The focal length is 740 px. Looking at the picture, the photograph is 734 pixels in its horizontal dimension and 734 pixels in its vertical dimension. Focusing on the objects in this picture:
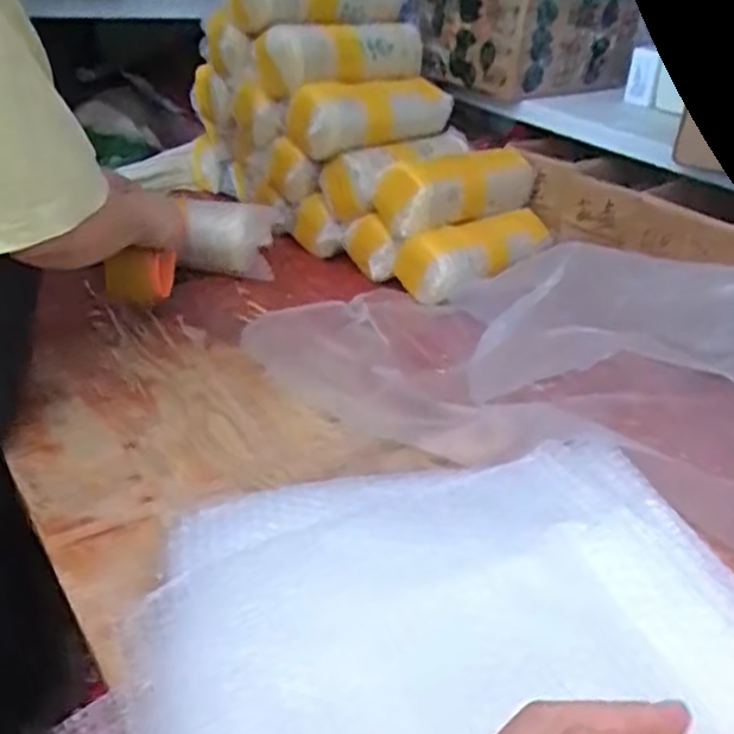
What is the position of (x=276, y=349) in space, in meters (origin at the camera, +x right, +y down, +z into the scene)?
(-0.099, -0.019, 0.805)

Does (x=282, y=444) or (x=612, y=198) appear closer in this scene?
(x=282, y=444)

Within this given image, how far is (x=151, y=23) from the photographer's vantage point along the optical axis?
1.225 m

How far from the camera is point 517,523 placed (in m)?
0.502

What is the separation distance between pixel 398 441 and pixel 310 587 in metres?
0.268

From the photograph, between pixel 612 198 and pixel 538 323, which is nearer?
pixel 538 323

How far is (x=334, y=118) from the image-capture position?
0.985 m

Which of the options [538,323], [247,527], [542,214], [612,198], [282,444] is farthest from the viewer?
[542,214]

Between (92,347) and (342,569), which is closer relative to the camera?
(342,569)

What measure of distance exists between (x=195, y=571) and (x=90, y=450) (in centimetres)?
22.6

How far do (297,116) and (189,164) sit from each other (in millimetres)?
301

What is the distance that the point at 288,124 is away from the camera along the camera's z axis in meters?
1.005

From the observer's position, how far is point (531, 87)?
1.141 meters

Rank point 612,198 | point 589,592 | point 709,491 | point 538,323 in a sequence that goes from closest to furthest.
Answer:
point 589,592 → point 709,491 → point 538,323 → point 612,198

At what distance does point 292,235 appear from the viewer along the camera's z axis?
1083 millimetres

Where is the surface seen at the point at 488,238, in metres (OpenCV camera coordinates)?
(0.167, -0.176, 1.015)

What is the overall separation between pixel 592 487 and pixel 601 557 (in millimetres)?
66

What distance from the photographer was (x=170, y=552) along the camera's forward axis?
497mm

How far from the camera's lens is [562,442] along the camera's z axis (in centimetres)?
57.7

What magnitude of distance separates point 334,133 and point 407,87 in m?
0.133

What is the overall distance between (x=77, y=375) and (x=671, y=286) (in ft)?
2.002

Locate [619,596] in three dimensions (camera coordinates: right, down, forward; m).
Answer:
(0.152, 0.139, 0.448)

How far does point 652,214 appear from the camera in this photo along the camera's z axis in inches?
34.29
